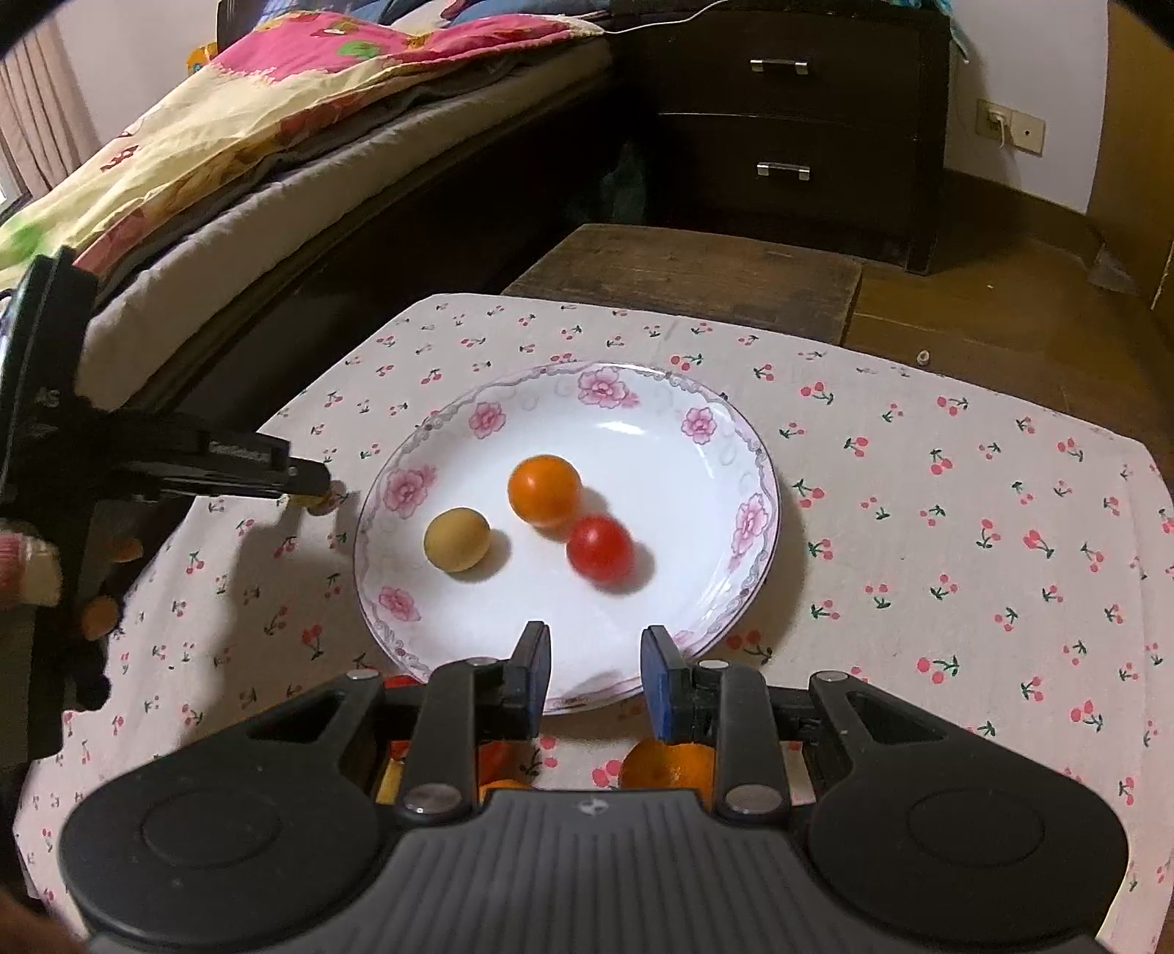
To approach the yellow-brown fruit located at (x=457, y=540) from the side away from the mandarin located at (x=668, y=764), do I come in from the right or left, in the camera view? left
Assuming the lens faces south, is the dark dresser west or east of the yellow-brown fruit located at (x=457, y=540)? west
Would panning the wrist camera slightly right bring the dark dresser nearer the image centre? yes
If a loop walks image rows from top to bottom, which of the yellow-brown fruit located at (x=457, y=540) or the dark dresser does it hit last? the yellow-brown fruit
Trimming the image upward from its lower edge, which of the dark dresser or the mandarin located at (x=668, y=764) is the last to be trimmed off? the dark dresser
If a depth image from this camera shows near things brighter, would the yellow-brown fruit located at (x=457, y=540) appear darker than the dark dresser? no
